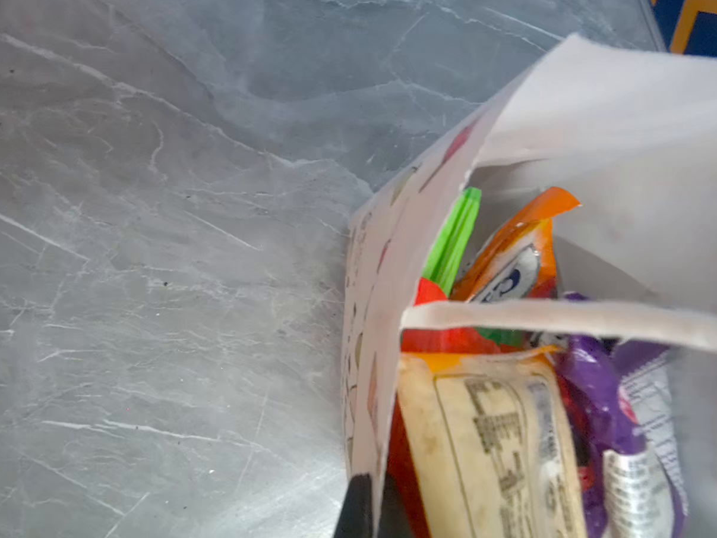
Measured from the camera, the closer of pixel x=306, y=35 and pixel x=98, y=233 is pixel x=98, y=233.
From the viewpoint of this photo, pixel x=65, y=368 is 31.0 cm away.
Measured from the camera, pixel x=323, y=523 is 32.7 cm away.
Pixel x=442, y=490 sits 8.7 cm from the camera.
In camera coordinates, pixel x=139, y=273 has a depth of 32.6 cm.
Pixel x=323, y=523 and pixel x=76, y=208 sit about 30.7 cm from each other.
